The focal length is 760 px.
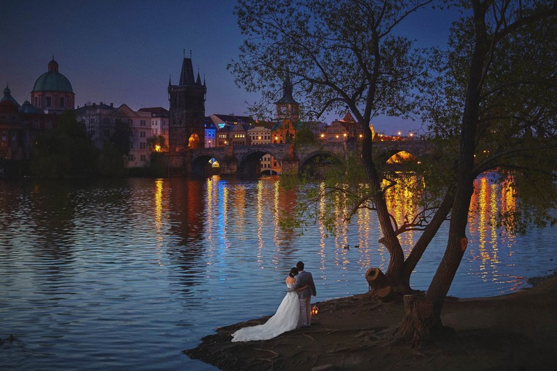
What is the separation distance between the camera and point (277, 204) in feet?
221

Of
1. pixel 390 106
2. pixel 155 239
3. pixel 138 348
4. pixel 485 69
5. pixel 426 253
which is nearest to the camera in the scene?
pixel 485 69

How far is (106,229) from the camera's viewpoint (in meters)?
44.6

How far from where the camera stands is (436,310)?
1427 cm

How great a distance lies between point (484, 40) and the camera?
1460 cm

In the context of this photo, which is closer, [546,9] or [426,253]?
[546,9]

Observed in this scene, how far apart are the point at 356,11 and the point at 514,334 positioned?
9.02 m

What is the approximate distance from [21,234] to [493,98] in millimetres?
30457

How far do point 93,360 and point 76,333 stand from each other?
2445mm

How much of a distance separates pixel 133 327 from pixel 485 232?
27.3 metres

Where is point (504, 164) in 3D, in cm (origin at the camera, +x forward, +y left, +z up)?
(1496, -447, 41)

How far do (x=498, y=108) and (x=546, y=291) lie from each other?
4596mm

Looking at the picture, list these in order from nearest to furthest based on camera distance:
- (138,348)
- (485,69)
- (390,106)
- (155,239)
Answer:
(485,69) → (138,348) → (390,106) → (155,239)

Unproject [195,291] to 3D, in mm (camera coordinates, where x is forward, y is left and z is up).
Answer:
(23969, 2615, -3354)

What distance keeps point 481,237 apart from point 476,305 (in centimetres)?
2282

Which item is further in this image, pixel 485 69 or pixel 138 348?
pixel 138 348

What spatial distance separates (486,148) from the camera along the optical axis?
59.6 ft

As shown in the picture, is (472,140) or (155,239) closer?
(472,140)

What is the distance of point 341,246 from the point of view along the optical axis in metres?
35.7

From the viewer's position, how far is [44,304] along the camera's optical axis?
21.6 metres

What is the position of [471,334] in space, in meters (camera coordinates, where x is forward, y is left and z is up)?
(14.44, -3.69, -2.84)

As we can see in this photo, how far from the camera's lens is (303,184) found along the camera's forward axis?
2019 cm

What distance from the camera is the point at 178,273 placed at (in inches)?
1091
